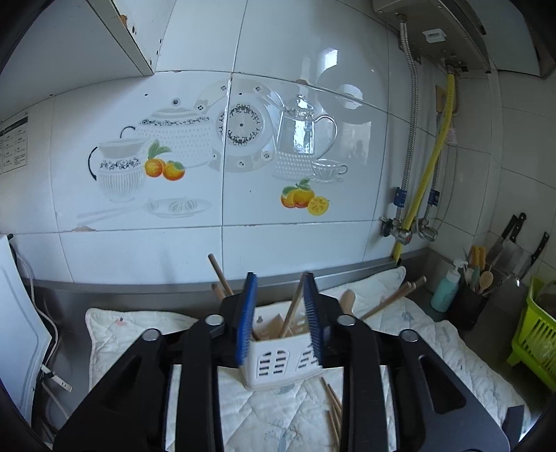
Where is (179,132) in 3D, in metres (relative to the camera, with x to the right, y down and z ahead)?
(-0.147, -0.136, 0.270)

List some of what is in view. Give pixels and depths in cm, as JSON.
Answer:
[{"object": "wooden spoon", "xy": [347, 300], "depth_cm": 33.1}, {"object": "holder", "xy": [283, 361], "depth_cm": 25.5}]

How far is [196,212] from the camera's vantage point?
0.322 m

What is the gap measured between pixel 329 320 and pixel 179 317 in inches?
13.57

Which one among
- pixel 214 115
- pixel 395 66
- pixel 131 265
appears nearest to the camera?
pixel 214 115

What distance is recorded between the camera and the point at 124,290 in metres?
0.299

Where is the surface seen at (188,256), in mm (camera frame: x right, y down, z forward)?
(-156, 54, 342)

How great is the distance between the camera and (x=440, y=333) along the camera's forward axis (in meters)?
0.361

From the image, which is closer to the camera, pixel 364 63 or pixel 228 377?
pixel 228 377

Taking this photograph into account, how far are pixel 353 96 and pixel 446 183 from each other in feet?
1.480

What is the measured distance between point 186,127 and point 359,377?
333 millimetres

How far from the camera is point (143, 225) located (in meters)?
0.295

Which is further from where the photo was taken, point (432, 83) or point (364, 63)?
point (432, 83)

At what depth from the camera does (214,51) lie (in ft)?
0.781

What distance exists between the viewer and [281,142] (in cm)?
33.1

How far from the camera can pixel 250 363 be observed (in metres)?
0.242

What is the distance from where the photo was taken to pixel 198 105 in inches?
10.43

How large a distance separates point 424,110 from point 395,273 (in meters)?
0.455
